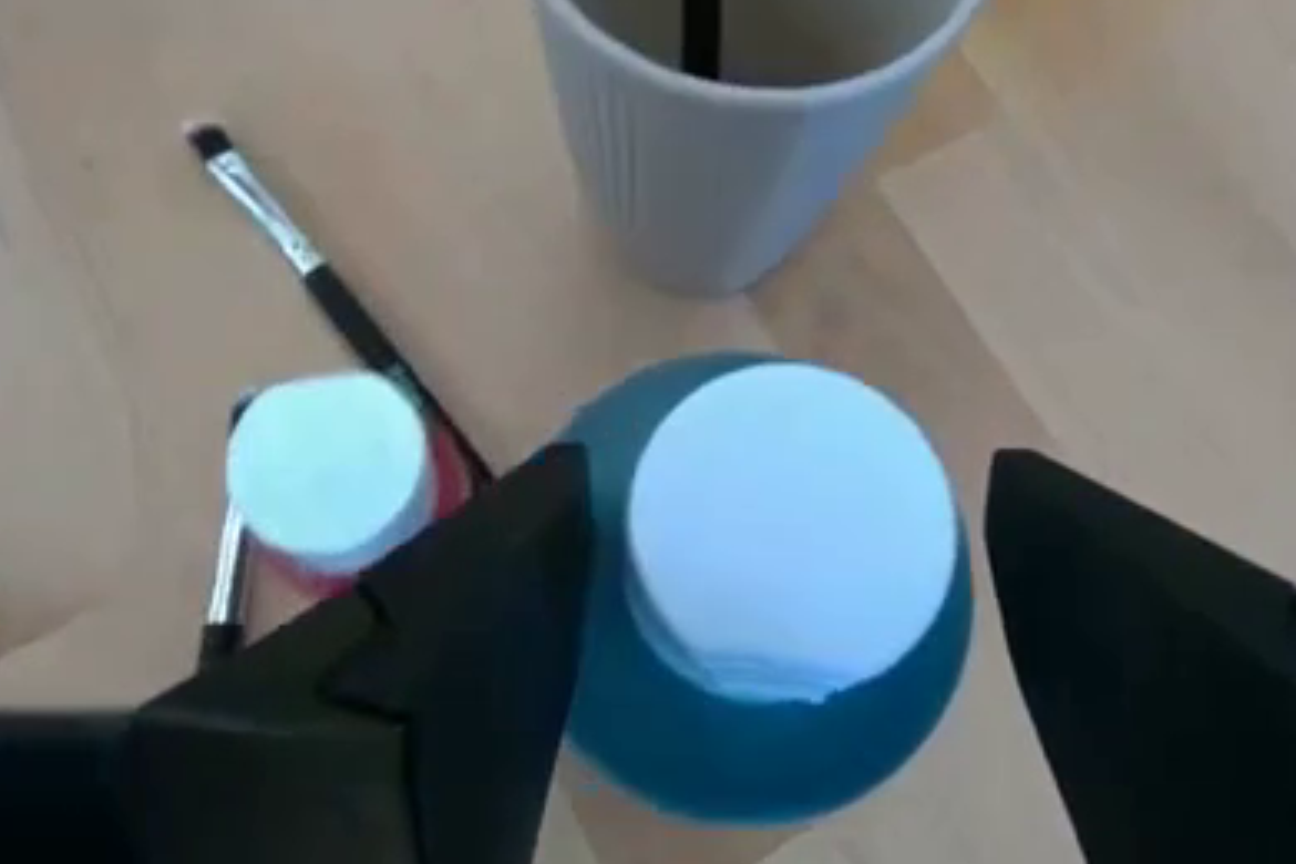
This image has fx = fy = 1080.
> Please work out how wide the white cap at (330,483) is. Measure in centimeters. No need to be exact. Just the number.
3
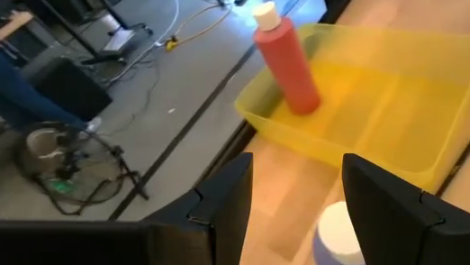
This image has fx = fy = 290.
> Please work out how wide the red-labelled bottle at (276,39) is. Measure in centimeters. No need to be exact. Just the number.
5
